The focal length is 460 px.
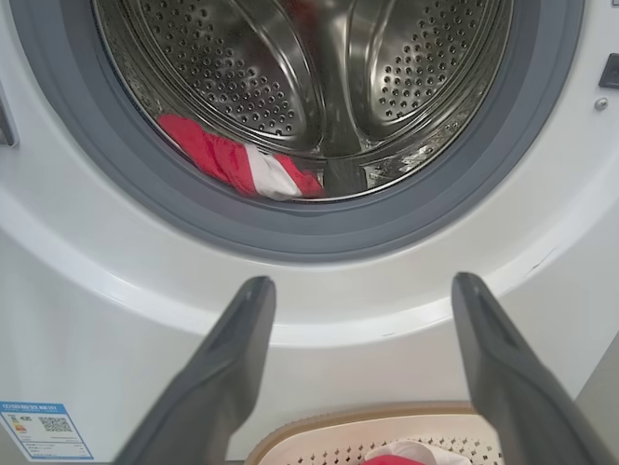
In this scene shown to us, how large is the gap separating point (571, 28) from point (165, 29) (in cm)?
54.0

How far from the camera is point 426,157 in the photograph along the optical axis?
38.0 cm

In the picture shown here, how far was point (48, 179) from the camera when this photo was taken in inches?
13.41

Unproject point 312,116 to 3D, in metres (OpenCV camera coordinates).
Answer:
(0.007, -0.171, 0.688)

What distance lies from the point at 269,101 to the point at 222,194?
0.332 metres

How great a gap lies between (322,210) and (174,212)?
12.1 cm

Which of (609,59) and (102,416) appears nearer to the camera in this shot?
(609,59)

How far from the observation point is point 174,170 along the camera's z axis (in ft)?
1.229

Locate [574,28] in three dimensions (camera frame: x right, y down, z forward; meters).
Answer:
(0.166, -0.128, 0.267)

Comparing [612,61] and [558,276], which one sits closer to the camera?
[612,61]

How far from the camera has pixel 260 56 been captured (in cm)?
64.9

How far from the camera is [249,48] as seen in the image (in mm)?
644

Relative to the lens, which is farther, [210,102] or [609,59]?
[210,102]

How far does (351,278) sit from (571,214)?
186mm

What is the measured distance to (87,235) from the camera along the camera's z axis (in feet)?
1.202

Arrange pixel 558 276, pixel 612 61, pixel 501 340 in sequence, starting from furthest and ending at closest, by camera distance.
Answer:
pixel 558 276 → pixel 612 61 → pixel 501 340

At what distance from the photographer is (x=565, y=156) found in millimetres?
317

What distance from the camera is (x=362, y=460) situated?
0.474 m

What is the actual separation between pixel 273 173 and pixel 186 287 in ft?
0.400

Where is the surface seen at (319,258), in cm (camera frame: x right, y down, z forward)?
(1.0, 2.3, 37.7)

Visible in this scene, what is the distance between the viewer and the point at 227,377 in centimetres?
8.0

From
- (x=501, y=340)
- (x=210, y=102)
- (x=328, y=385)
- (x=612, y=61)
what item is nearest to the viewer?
(x=501, y=340)

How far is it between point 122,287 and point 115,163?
108 millimetres
